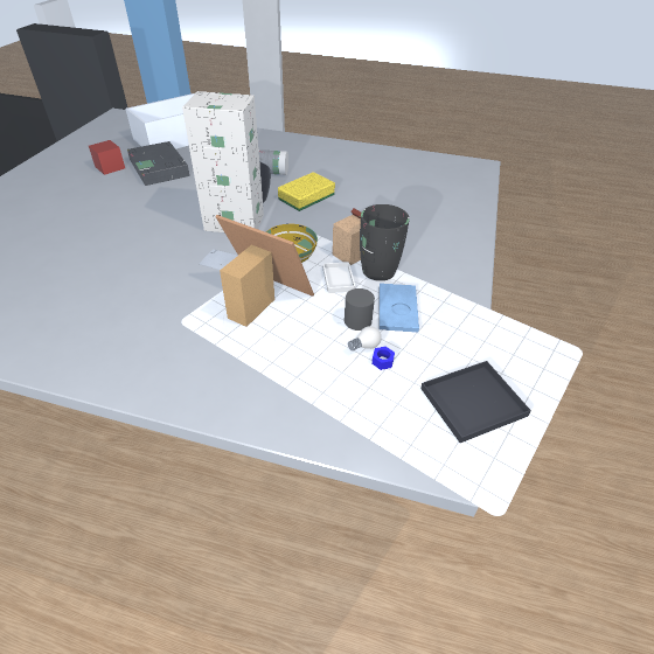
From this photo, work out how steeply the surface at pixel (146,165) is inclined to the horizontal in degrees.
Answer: 1 degree
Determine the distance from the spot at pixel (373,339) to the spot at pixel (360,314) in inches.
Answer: 2 inches
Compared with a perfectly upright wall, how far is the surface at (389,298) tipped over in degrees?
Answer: 89 degrees
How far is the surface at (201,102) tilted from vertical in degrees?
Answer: 89 degrees
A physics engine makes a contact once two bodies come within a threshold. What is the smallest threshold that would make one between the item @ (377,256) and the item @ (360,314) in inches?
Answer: 3 inches
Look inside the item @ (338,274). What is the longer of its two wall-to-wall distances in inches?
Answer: 3 inches
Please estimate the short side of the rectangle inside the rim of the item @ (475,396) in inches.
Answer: 4 inches
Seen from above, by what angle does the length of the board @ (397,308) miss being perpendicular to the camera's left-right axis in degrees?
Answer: 3 degrees
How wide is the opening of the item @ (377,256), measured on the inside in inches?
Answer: 3 inches
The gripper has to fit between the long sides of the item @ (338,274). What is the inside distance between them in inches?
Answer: 2 inches
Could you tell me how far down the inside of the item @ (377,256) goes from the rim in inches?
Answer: 5 inches
